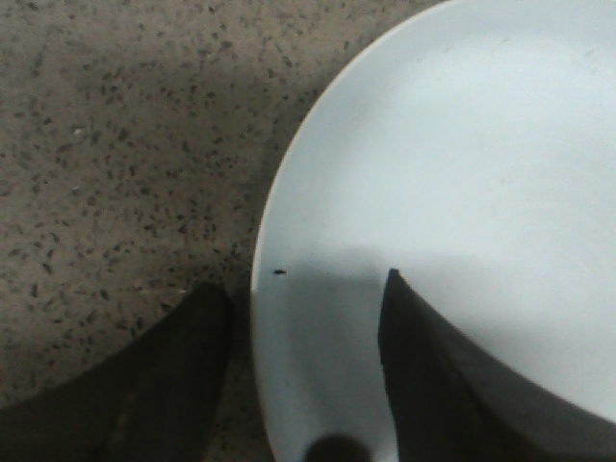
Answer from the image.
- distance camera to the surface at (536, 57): 15 centimeters
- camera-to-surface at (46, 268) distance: 13 centimeters
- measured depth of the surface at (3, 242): 13 centimeters
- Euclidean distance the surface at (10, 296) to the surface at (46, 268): 1 centimeter
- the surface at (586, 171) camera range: 16 centimeters
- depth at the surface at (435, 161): 15 centimeters
